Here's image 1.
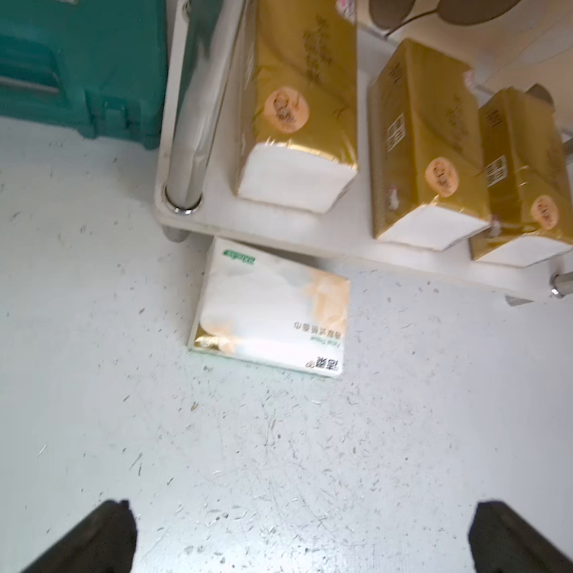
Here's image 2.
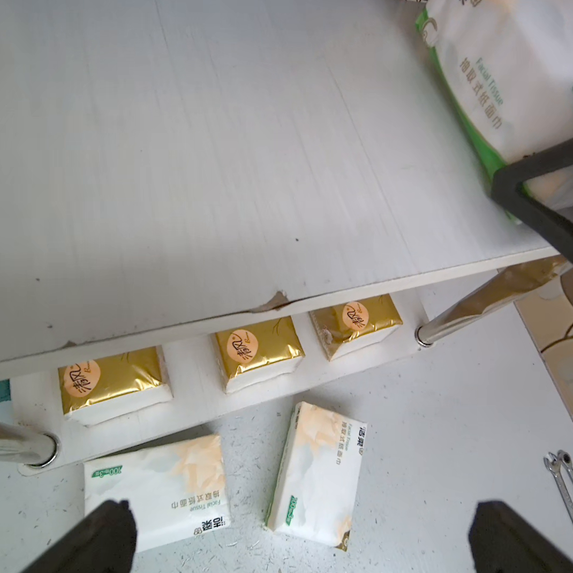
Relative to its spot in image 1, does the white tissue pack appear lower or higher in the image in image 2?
lower
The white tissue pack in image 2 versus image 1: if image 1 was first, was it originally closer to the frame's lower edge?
no
